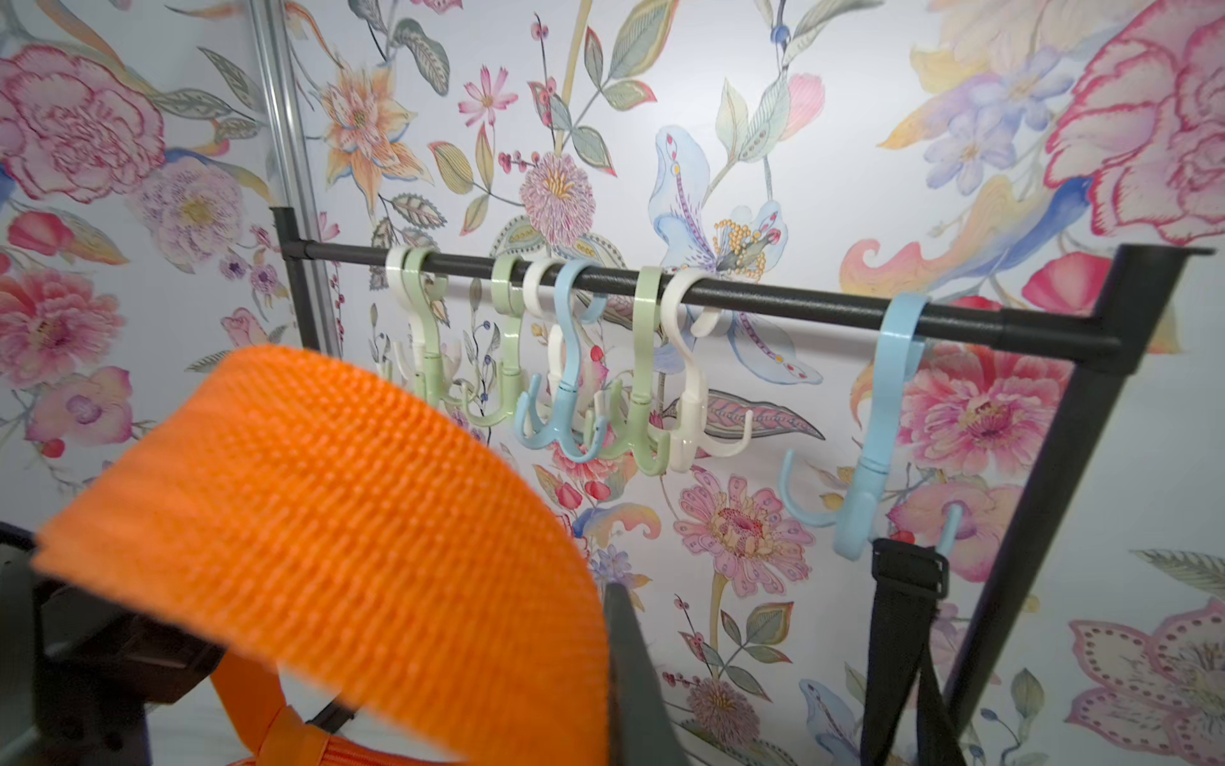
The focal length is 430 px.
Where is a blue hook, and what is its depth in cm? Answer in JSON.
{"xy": [875, 451], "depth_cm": 23.3}
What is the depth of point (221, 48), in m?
0.57
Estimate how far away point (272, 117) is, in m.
0.62
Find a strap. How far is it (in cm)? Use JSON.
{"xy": [333, 496], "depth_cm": 5.6}
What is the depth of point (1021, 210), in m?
0.32
